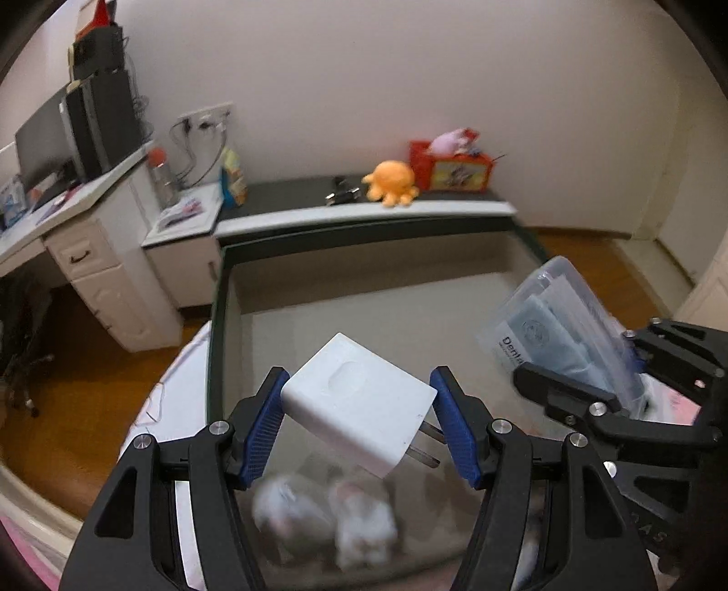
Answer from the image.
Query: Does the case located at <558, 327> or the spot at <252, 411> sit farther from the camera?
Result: The case located at <558, 327>
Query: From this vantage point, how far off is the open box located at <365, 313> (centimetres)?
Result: About 23 cm
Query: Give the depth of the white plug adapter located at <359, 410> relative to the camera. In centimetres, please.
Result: About 9 cm
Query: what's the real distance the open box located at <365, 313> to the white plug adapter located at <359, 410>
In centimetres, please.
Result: About 15 cm
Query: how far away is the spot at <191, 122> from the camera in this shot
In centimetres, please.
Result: About 81 cm
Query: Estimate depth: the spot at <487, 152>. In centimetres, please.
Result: About 117 cm
